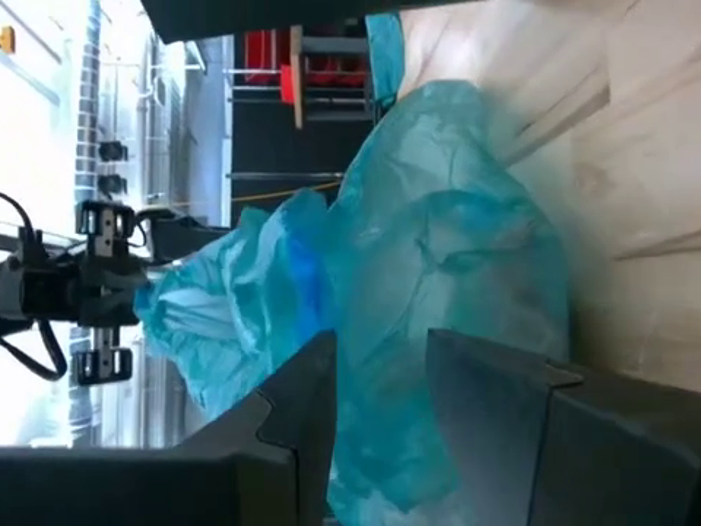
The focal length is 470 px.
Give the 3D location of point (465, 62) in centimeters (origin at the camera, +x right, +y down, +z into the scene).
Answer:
(9.6, -17.0, 40.3)

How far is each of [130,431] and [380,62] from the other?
15.564ft

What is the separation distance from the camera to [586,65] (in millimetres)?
230

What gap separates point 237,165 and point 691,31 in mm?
5088

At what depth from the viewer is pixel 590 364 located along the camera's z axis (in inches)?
9.11

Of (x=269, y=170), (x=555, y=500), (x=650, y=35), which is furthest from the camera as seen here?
(x=269, y=170)

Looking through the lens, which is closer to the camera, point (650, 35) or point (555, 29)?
point (650, 35)

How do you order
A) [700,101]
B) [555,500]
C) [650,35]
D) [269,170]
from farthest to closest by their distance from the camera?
[269,170] > [650,35] > [700,101] > [555,500]

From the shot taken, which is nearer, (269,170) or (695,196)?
(695,196)

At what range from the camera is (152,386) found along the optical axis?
466.7 centimetres

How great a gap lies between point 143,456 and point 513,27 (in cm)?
34.5

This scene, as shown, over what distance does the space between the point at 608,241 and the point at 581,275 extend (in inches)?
1.05

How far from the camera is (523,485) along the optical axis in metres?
0.07

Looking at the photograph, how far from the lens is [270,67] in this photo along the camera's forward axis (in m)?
4.92

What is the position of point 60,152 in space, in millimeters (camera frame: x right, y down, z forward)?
(-2460, -934, 3907)

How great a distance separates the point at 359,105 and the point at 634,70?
4753 millimetres

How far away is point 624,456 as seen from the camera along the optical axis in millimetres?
46

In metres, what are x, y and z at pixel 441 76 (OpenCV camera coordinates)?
(0.090, -0.184, 0.471)

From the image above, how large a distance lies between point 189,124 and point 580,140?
215.43 inches

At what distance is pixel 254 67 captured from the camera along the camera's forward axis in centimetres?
495.1

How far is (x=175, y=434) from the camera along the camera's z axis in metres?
4.82

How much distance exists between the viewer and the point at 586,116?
0.23 m

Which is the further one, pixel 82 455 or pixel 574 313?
pixel 574 313
